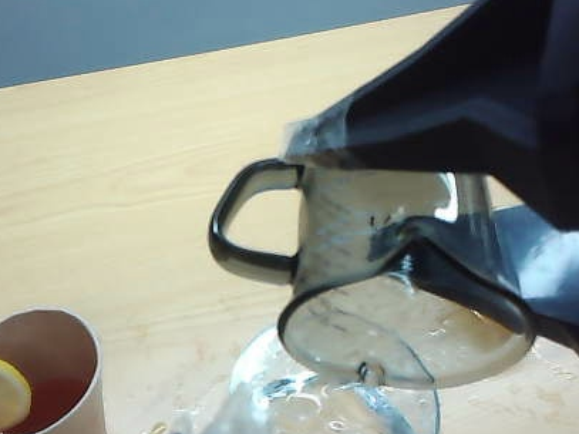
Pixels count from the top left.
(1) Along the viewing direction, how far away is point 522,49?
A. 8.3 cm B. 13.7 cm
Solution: B
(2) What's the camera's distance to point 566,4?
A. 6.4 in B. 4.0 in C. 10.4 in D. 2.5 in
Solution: B
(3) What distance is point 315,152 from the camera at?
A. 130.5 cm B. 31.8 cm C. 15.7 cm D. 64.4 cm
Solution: C
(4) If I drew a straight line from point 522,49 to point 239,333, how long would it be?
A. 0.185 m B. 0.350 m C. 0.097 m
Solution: B
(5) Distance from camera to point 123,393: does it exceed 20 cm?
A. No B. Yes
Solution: B
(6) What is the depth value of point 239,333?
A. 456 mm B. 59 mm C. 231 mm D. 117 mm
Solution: A
